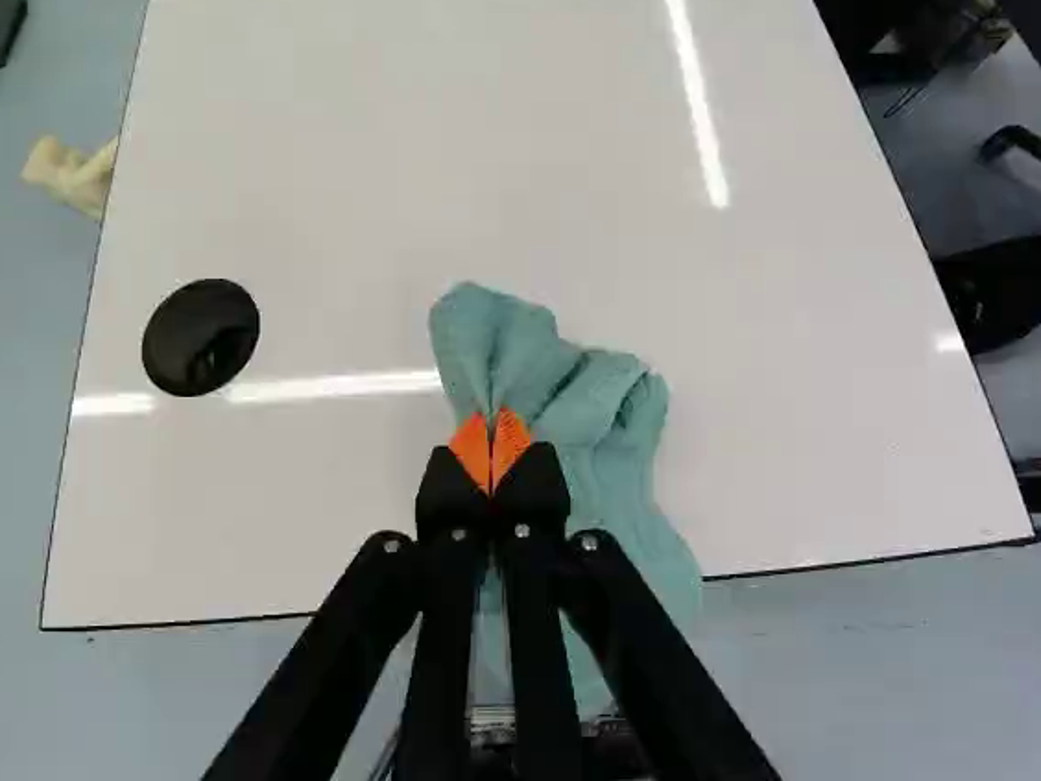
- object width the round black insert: 8.3 centimeters.
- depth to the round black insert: 29.3 centimeters.
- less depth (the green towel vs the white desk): The green towel.
